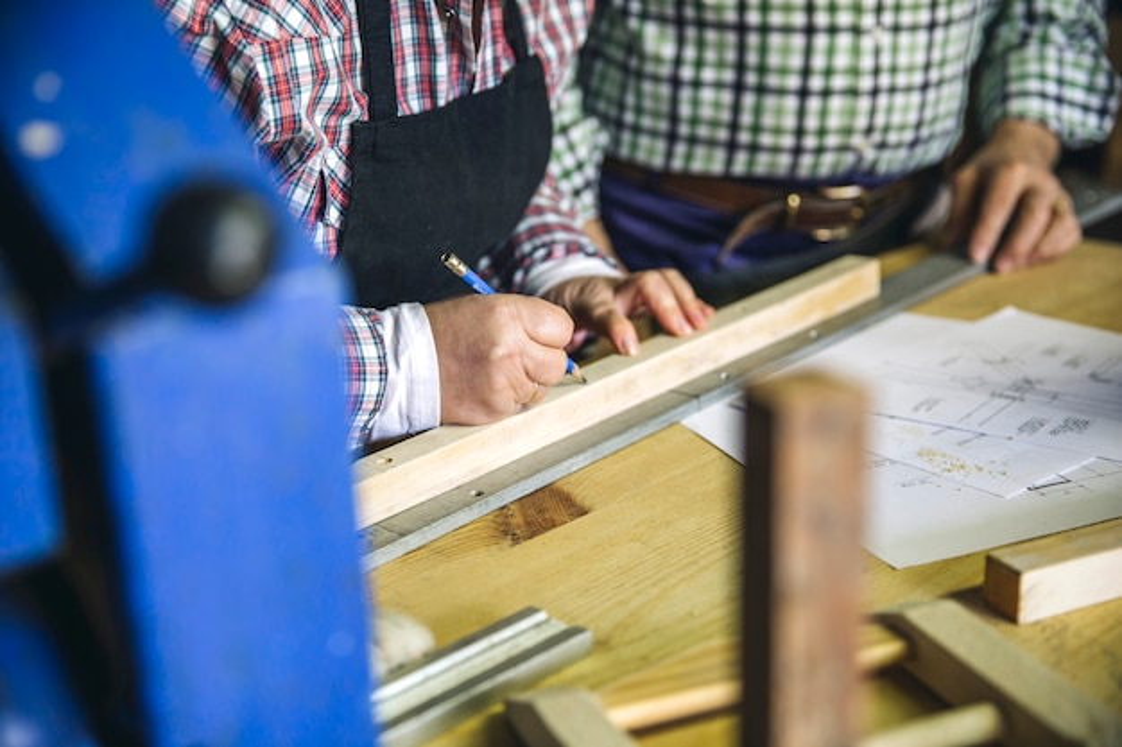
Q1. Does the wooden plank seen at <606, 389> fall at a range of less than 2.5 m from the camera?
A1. yes

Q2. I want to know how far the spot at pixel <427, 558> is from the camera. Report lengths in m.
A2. approx. 1.112 m

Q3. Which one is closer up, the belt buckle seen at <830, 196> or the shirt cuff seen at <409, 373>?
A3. the shirt cuff

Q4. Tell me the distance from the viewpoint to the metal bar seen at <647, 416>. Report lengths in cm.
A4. approx. 125.9 cm

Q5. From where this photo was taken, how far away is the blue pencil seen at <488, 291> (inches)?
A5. approx. 52.5 in

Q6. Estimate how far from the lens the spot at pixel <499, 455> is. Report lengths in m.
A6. approx. 1.204 m

